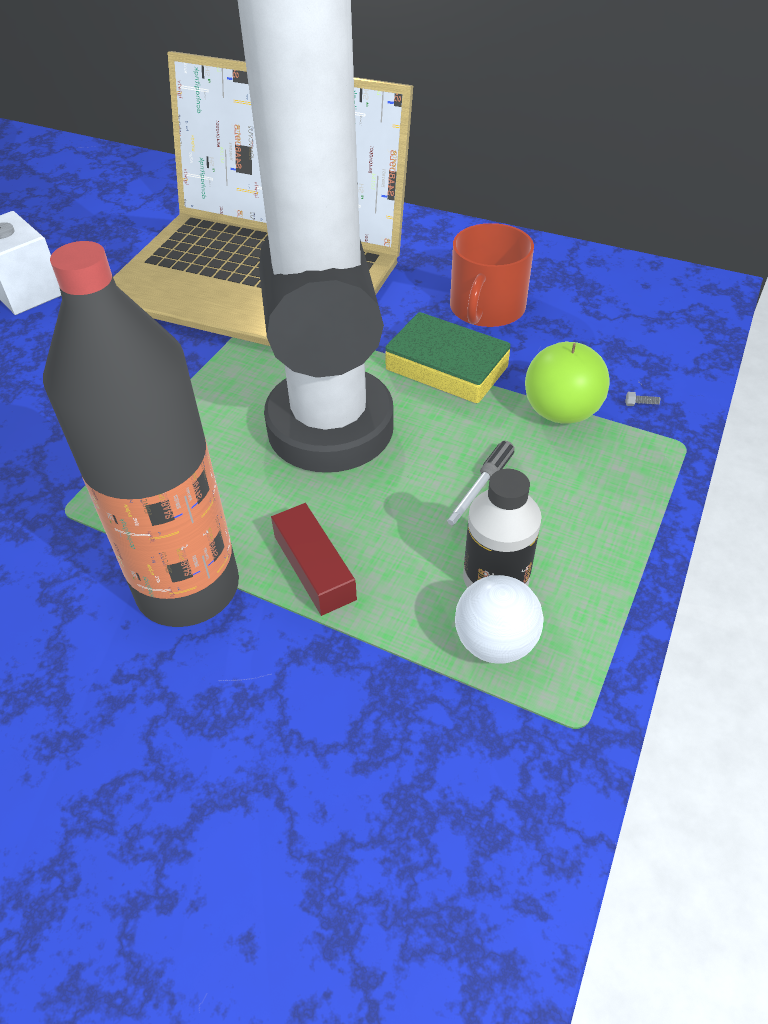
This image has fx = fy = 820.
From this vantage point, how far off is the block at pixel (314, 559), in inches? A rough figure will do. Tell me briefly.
Somewhere near 26 inches.
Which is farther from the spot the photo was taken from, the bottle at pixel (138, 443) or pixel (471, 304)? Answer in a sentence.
The more distant is pixel (471, 304).
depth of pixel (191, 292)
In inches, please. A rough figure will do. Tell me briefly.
Maybe 38 inches.
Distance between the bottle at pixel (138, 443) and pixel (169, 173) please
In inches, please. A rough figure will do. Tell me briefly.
32 inches
